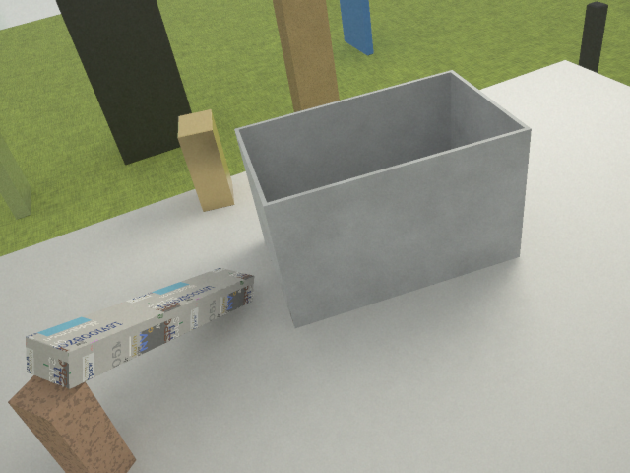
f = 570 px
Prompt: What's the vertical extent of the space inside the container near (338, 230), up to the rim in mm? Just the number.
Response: 138

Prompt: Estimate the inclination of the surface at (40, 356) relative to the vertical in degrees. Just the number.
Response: 29

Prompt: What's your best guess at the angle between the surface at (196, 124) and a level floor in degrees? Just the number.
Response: 0

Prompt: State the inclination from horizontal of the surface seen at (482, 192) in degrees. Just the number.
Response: 90

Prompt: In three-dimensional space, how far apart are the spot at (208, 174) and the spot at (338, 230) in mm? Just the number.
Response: 256

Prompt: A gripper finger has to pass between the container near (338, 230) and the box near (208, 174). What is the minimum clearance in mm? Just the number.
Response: 89

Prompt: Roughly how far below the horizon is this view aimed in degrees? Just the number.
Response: 38

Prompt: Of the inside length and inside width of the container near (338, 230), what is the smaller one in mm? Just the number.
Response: 136

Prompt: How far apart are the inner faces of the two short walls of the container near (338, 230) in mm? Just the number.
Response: 224

